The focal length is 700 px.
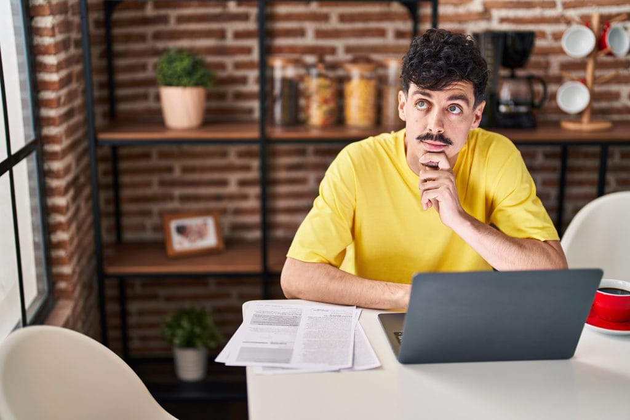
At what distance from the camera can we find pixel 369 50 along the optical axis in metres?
3.01

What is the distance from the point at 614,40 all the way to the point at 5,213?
7.54ft

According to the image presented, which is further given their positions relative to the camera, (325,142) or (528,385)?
(325,142)

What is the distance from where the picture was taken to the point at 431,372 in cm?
136

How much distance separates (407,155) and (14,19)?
1282 millimetres

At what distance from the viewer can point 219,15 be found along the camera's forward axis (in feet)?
9.65

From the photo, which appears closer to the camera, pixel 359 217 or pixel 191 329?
pixel 359 217

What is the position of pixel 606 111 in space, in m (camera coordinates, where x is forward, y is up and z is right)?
(3.11, 0.43, 1.29)

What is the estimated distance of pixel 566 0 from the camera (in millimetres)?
2969

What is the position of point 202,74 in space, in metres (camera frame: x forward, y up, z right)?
(2.76, 0.53, -0.44)

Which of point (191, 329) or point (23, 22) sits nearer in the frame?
point (23, 22)

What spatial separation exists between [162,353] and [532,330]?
2.27 metres

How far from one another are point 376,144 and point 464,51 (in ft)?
1.17

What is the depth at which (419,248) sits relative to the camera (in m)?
1.97

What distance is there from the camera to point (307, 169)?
10.3 ft

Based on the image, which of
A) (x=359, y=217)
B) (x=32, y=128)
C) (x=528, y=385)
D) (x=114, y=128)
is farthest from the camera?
(x=114, y=128)

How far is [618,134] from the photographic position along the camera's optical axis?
2799 mm

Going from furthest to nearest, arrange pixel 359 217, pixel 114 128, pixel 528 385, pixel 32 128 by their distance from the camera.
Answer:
1. pixel 114 128
2. pixel 32 128
3. pixel 359 217
4. pixel 528 385

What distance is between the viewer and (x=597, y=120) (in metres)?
2.92

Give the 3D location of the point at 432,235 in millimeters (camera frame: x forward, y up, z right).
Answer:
(1952, -70, 327)

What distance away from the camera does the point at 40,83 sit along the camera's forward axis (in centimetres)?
236

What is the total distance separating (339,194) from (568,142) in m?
1.28

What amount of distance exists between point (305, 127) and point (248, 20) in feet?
1.73
